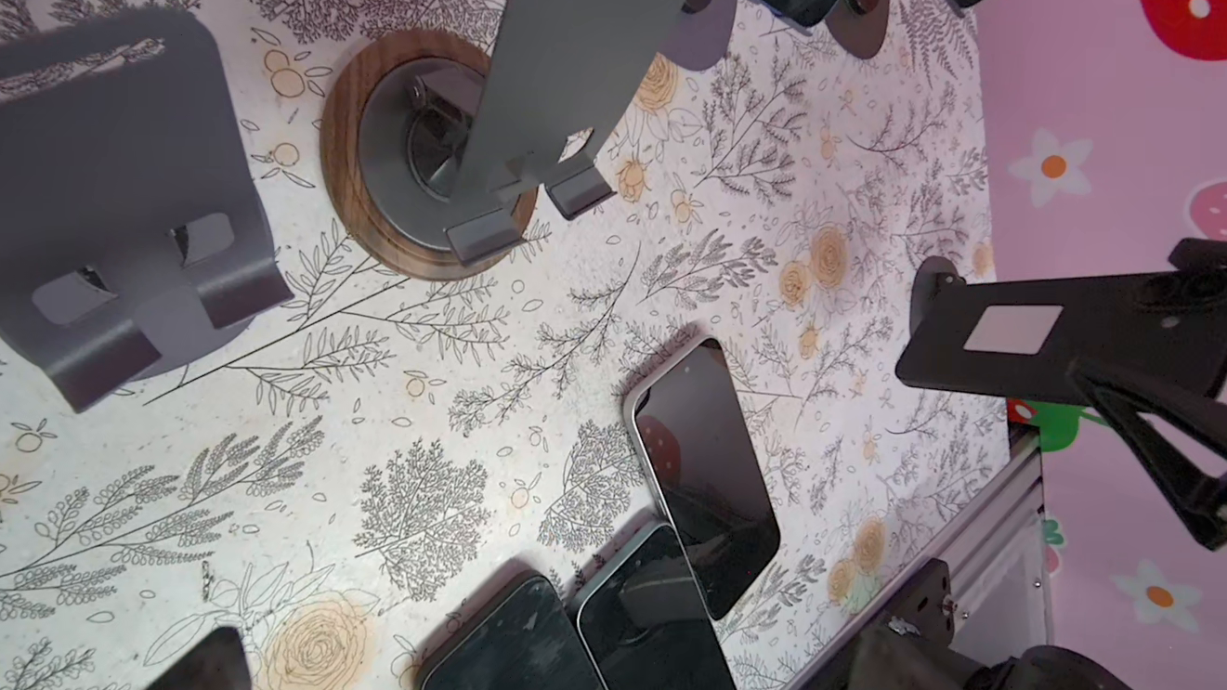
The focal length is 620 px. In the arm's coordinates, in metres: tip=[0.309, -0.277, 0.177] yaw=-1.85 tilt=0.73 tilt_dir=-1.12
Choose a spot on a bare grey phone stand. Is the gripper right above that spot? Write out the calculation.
Bare grey phone stand: pixel (75, 198)
Going straight down, the gripper lands at: (298, 452)
Offset right in the image ≈ -0.060 m
Offset up in the image ≈ 0.071 m
Image right, in the arm's axes = (cos(yaw), sin(yaw)) = (cos(-1.85), sin(-1.85)) = (-0.276, -0.961)
Image up, in the arm's axes = (-sin(yaw), cos(yaw)) = (0.961, -0.276)
Move = offset right · image right + offset up · image up = -0.060 · (-0.276, -0.961) + 0.071 · (0.961, -0.276) = (0.085, 0.038) m
Goal = tip + move = (0.309, -0.277) + (0.085, 0.038) = (0.394, -0.239) m
Length of the move = √(0.085² + 0.038²) = 0.093 m
Lined up (within 0.02 m)? 0.093 ≥ 0.02, so no
